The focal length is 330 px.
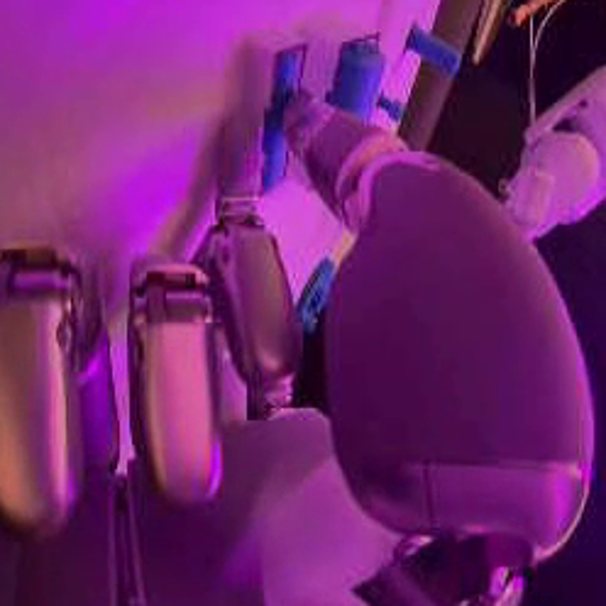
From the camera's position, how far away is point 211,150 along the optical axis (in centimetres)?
11.5

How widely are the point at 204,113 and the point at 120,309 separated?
0.226 ft

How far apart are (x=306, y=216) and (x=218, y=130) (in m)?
0.128

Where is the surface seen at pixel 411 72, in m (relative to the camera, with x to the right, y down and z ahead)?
(0.109, -0.177, 0.276)

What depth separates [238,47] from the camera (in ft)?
0.315

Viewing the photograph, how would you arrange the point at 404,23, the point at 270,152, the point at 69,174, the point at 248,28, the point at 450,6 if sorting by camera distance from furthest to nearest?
the point at 450,6
the point at 404,23
the point at 270,152
the point at 248,28
the point at 69,174

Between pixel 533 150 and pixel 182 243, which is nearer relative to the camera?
pixel 182 243

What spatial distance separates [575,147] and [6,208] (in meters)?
0.466

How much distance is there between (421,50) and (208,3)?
18.7 cm

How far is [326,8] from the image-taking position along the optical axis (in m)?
0.121

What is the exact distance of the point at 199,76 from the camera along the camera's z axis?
90 mm

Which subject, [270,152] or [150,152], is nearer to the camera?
[150,152]

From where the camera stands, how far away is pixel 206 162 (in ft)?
0.383

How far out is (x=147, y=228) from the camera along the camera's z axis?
11.0cm

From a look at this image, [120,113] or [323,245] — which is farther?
[323,245]

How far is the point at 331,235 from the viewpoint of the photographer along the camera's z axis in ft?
1.053

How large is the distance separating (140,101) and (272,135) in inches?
2.22

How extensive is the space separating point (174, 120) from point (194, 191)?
0.030 m

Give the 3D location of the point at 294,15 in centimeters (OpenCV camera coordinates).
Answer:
(-0.3, -9.0, 10.8)

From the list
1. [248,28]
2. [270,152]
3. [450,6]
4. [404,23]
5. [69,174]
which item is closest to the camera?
[69,174]

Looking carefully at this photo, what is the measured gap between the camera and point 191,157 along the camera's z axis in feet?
0.357

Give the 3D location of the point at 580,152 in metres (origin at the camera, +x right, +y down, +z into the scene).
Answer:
(0.322, -0.121, 0.281)

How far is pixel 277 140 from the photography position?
4.90 inches
